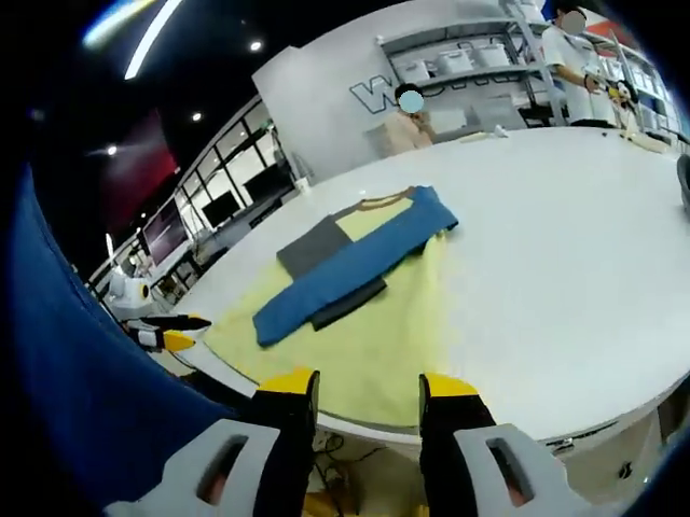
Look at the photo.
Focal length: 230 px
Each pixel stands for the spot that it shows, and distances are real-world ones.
(1) Please estimate how far the spot at pixel (435, 390) lies from the spot at pixel (353, 178).
Solution: Around 97 cm, point to point.
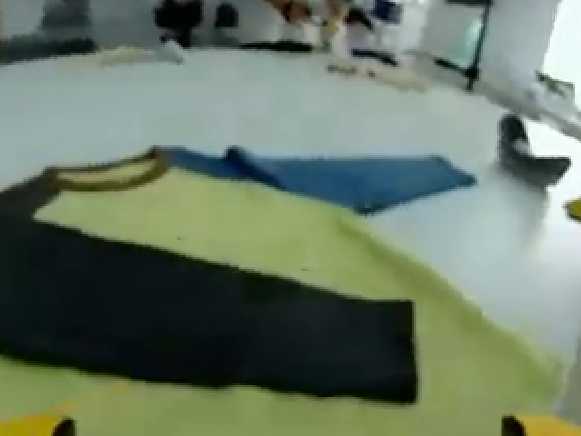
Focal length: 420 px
(2) Please estimate how far the spot at pixel (269, 330) lies from the spot at pixel (59, 118).
Solution: Around 48 cm, point to point.
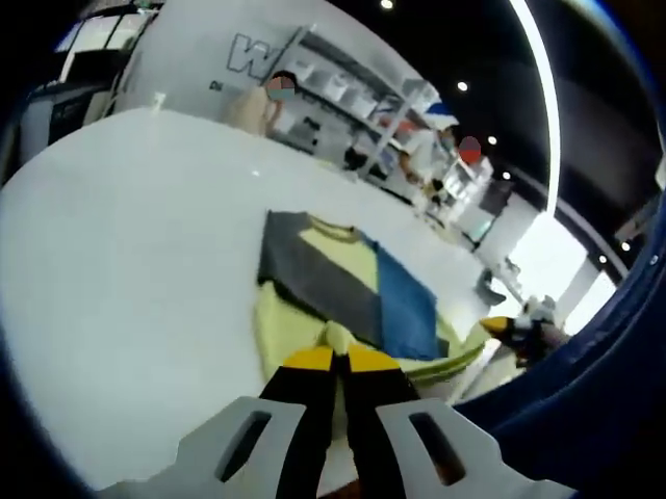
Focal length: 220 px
(3) Please estimate how far the spot at pixel (329, 276) lies from the spot at pixel (236, 168).
Solution: Around 23 cm, point to point.
